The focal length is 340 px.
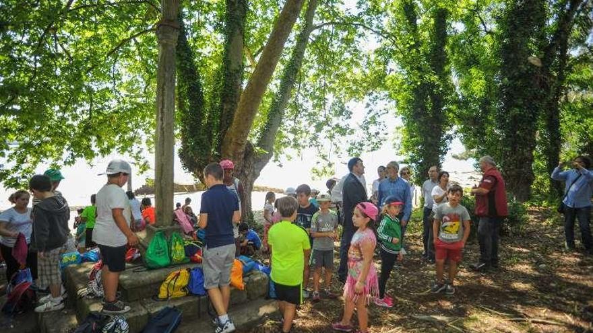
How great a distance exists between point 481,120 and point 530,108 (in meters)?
4.20

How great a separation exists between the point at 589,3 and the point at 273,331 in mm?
8846

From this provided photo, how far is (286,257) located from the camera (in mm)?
3824

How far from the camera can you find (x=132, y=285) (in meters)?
4.30

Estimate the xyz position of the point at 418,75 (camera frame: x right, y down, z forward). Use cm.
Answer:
(380, -285, 1052)

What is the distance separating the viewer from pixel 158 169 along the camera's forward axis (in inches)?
195

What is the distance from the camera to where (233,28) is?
9.62m

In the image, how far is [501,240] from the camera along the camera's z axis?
810cm

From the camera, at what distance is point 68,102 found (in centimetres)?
847

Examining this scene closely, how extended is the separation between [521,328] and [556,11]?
44.9 ft

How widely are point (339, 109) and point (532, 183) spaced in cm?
736

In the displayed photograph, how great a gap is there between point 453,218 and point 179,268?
4.16 meters

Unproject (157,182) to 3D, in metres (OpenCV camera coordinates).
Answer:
(-2.06, 0.24, 5.01)

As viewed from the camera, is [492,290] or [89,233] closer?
[492,290]

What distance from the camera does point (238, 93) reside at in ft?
31.7

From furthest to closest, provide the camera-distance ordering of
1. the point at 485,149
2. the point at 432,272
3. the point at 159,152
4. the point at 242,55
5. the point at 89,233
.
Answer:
the point at 485,149, the point at 242,55, the point at 89,233, the point at 432,272, the point at 159,152

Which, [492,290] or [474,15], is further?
[474,15]

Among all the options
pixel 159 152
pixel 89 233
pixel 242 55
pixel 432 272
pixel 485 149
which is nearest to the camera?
pixel 159 152

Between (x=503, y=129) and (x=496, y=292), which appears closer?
(x=496, y=292)

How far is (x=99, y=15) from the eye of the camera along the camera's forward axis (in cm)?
767

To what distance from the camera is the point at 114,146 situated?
11.4m

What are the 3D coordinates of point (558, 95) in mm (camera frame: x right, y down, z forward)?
(10037, -2713, 12969)

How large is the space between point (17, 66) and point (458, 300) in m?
9.44
